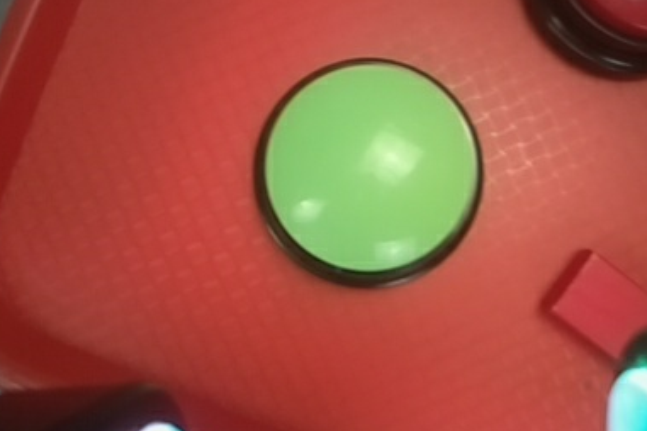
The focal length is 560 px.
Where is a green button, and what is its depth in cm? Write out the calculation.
Pixel: (369, 170)
Endpoints: (368, 60), (368, 285)
Size in the image = 285 - 60 = 225 px
Physical size ≈ 7.8 cm
Distance from the camera = focal length * physical size / size in the image = 560 * 7.8 / 225 = 19.4 cm
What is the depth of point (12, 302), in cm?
20.9
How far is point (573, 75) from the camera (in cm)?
22.5
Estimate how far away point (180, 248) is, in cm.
21.4
